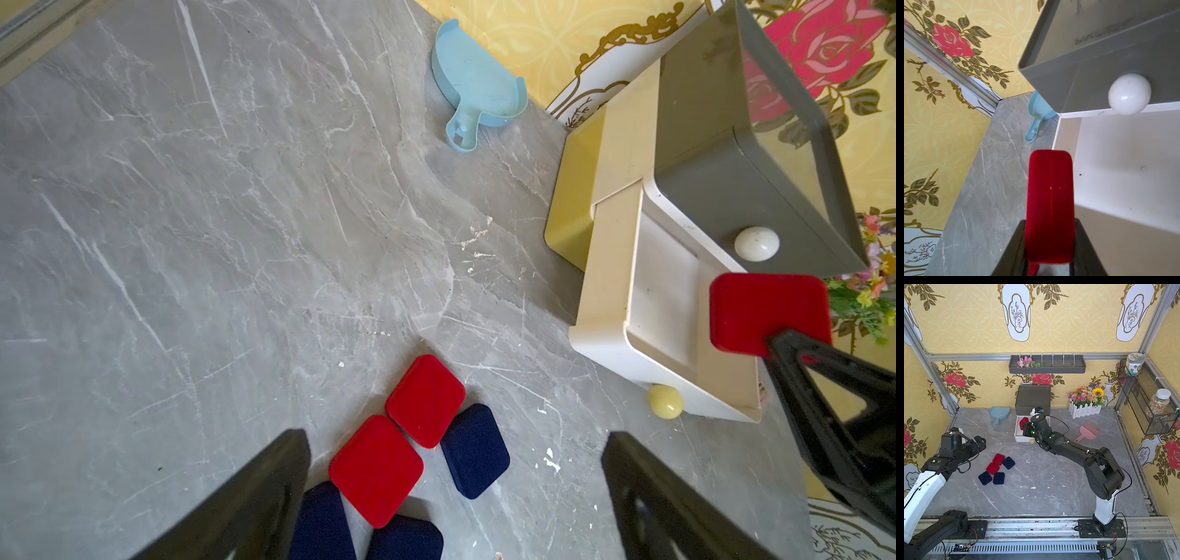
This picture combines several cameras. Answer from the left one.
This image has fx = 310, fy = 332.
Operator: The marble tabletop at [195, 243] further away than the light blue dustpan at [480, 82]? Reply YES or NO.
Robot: NO.
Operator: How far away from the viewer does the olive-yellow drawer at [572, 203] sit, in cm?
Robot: 38.7 centimetres from the camera.
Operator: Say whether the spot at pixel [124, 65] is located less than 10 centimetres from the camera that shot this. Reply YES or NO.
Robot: NO.
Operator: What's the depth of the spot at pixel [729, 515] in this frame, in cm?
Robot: Its depth is about 44.7 centimetres.
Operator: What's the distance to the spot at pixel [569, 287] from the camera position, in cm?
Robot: I'd estimate 41.2 centimetres.
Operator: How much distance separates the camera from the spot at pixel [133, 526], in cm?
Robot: Around 19.0 centimetres.
